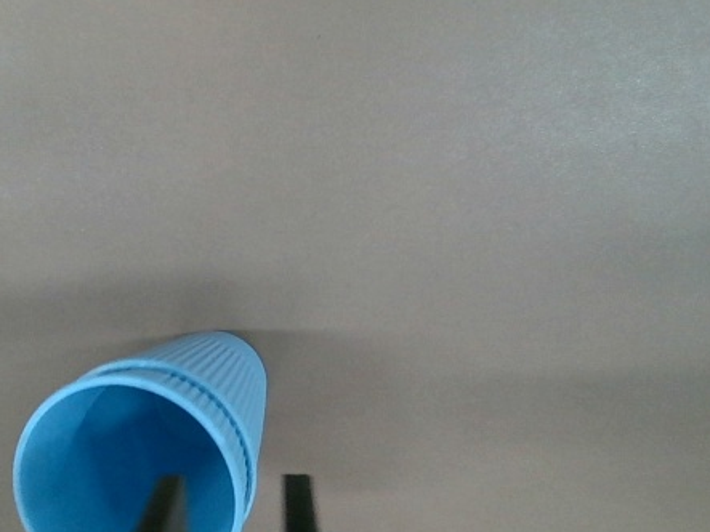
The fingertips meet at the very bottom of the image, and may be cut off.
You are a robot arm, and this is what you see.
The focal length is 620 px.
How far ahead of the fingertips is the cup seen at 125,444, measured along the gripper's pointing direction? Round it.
0.12 meters
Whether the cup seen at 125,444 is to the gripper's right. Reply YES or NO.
NO
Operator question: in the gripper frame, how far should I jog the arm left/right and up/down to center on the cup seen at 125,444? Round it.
left 0.06 meters, then down 0.03 meters
